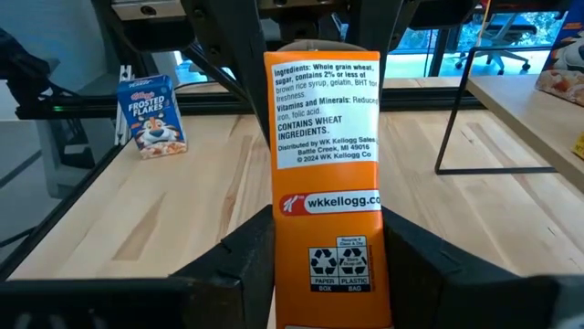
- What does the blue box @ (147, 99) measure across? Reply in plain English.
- I'd estimate 7.8 centimeters.
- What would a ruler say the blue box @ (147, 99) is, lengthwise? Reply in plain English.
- around 12.7 centimeters
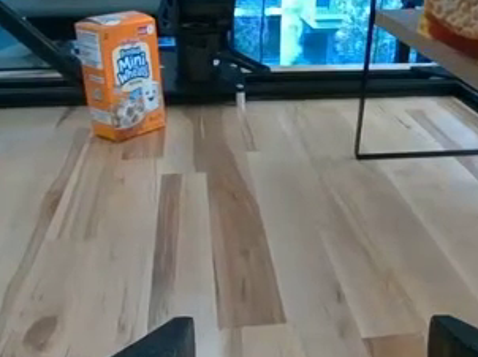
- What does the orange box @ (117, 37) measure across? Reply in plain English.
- I'd estimate 8.3 centimeters.
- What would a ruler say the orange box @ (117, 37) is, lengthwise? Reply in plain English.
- around 12.8 centimeters
